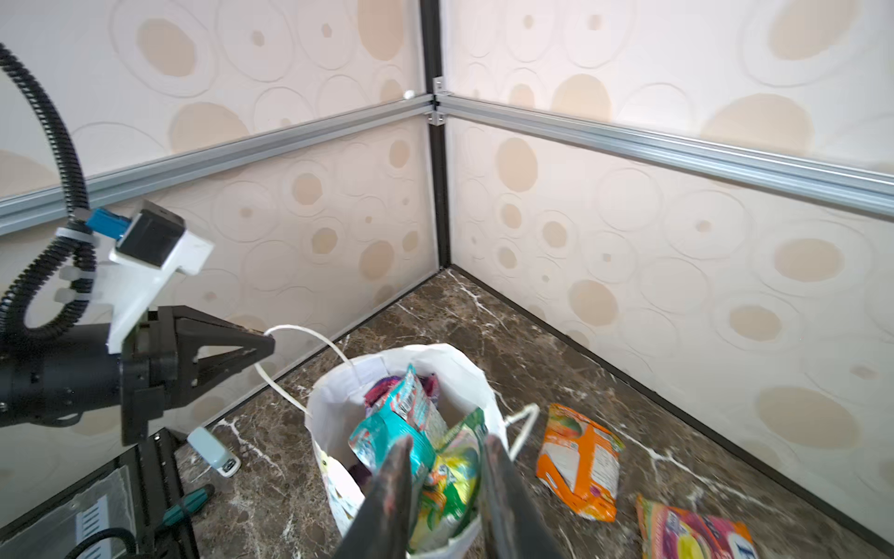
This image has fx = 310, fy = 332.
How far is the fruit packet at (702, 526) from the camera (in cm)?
43.7
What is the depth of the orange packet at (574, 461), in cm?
47.5
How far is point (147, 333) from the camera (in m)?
0.228
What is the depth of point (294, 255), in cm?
64.8
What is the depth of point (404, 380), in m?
0.387
